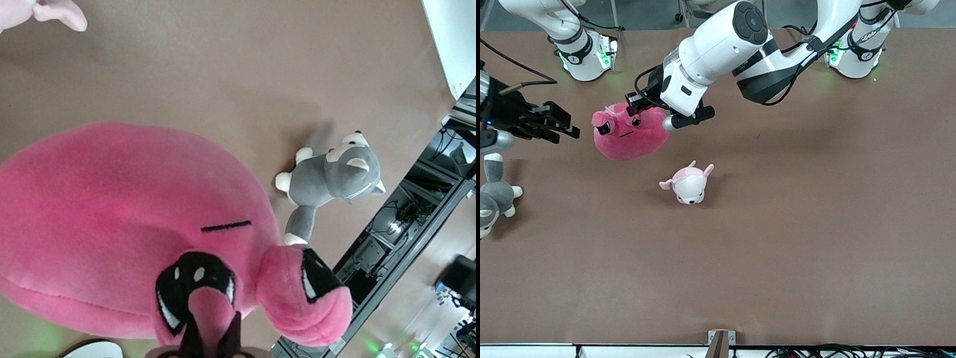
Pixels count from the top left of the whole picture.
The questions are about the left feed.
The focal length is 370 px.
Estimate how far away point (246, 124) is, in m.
0.652
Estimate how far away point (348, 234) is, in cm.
110.2
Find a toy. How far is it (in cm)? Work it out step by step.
Position in the image: (111, 221)
Edge pixels: (127, 337), (217, 147)
Size in pixels = sqrt((217 - 127)^2 + (337 - 147)^2) = 210 px
Physical size: about 11.4 cm
Depth = focal length * physical size / size in pixels = 370 * 11.4 / 210 = 20.1 cm
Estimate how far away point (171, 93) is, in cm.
53.7
